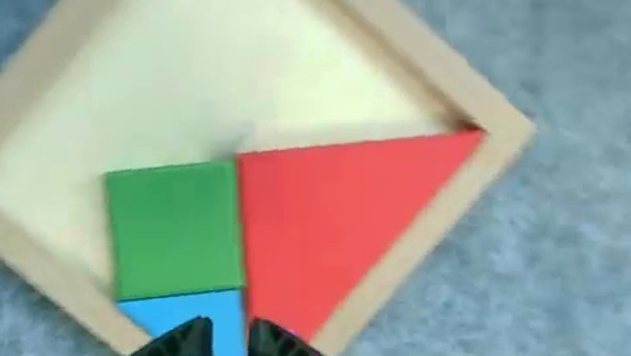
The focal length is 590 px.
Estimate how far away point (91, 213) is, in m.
0.163
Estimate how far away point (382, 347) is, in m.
0.172
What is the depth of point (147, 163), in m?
0.163
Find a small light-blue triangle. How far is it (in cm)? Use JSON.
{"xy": [164, 310], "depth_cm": 16.1}
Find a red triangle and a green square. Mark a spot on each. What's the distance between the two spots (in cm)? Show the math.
Red triangle: pixel (343, 218), depth: about 16.0 cm
Green square: pixel (173, 230), depth: about 15.8 cm
Gap in the image plane: about 4.6 cm
Depth gap = 16.0 - 15.8 = 0.2 cm
Distance = sqrt(gap in the image plane^2 + depth gap^2) = sqrt(4.6^2 + 0.2^2) = 4.6 cm
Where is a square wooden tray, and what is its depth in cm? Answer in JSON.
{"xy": [197, 55], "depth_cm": 16.1}
